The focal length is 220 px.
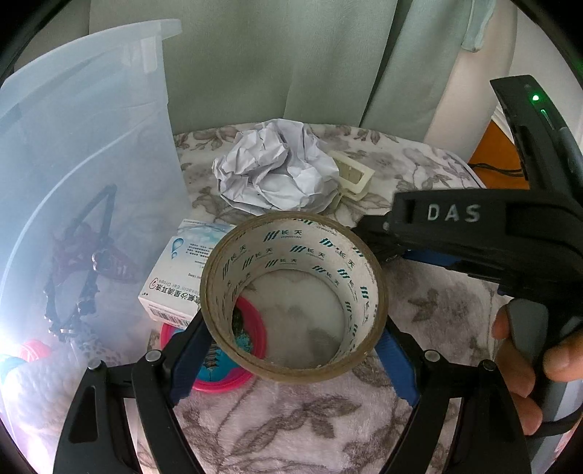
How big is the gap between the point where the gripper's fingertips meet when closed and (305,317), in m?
0.02

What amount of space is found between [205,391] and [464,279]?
0.22 meters

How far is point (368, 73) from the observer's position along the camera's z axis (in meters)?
0.19

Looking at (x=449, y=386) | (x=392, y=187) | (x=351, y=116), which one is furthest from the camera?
(x=351, y=116)

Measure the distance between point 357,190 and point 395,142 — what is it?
0.589 feet

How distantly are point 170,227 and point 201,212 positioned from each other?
3.9 cm

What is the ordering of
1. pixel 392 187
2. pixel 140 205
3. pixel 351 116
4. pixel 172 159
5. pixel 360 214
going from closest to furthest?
pixel 140 205
pixel 172 159
pixel 360 214
pixel 392 187
pixel 351 116

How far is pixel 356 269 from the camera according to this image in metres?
0.12

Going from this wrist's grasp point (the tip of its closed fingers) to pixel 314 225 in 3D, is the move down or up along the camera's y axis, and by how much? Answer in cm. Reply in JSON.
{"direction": "up", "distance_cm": 4.8}

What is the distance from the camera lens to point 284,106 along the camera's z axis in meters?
0.24

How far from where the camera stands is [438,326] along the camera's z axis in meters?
0.14

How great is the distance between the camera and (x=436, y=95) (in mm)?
221

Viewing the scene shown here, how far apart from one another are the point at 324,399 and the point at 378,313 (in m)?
0.07

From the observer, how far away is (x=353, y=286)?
122mm

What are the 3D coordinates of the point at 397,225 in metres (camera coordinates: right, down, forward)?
(0.043, -0.010, 0.082)

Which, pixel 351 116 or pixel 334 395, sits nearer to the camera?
pixel 334 395

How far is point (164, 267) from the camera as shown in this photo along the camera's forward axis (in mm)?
124

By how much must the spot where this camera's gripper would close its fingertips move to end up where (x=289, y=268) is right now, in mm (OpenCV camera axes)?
(0, -22, 29)

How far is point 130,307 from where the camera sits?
13.6 cm

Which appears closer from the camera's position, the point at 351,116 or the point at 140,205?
the point at 140,205

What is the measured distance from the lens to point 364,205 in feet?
0.66

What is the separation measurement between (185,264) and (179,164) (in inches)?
3.36

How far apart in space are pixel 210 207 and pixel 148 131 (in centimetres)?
10.1

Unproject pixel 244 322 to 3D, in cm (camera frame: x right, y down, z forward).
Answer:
(-2.9, 4.6, 13.7)

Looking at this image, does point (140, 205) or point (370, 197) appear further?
point (370, 197)

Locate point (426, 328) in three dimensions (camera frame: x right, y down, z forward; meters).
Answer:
(0.100, 0.057, 0.136)

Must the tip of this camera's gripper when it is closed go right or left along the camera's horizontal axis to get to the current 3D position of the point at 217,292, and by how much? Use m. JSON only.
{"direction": "left", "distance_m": 0.035}
